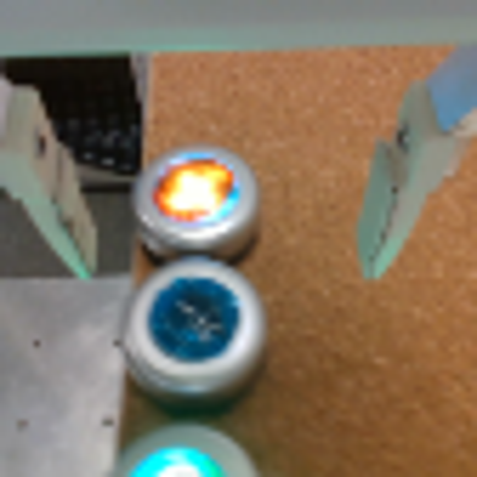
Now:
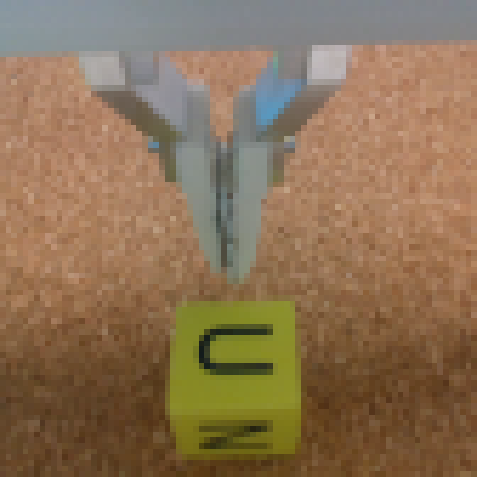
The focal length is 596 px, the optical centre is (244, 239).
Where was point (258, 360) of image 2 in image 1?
out of view
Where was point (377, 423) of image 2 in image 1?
out of view
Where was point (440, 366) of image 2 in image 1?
out of view
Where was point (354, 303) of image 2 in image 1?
out of view
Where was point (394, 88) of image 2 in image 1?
out of view
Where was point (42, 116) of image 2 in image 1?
[305, 209]
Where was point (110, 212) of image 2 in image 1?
[391, 301]
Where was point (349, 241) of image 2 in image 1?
out of view
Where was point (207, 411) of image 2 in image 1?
out of view
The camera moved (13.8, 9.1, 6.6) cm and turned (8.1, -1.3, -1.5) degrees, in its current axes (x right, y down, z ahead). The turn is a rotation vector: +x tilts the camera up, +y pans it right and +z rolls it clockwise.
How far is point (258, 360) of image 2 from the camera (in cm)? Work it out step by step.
Same point in image 1: out of view, so can't triangulate
Depth ~ 16.2 cm
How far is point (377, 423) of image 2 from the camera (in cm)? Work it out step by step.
Same point in image 1: out of view, so can't triangulate
Depth ~ 18.6 cm
